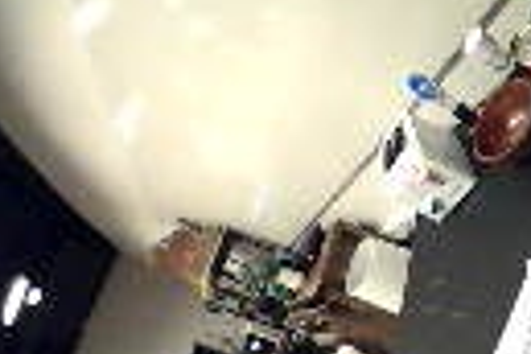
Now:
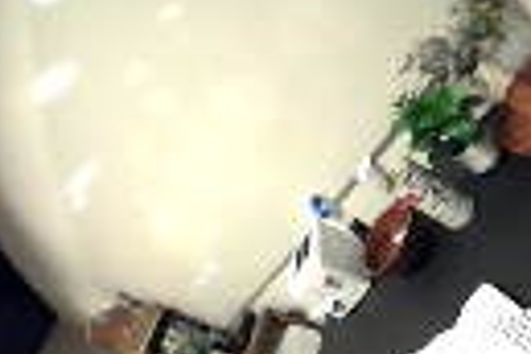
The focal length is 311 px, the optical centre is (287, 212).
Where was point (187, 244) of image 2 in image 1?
[250, 156]
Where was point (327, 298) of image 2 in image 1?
[425, 196]
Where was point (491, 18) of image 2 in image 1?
out of view
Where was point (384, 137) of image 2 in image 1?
[483, 14]
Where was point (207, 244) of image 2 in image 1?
[273, 154]
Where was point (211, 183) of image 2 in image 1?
[279, 80]
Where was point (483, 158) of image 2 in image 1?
out of view
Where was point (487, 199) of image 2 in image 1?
out of view
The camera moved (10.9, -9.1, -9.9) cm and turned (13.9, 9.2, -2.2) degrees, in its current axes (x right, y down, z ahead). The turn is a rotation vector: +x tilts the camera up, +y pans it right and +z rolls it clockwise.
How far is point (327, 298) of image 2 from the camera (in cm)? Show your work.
Match in image 1: (425, 196)
Lens distortion: too large to triangulate
Depth by eye: about 87.1 cm
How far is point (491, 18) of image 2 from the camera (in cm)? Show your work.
Match in image 1: out of view, so can't triangulate
Depth by eye: about 46.3 cm
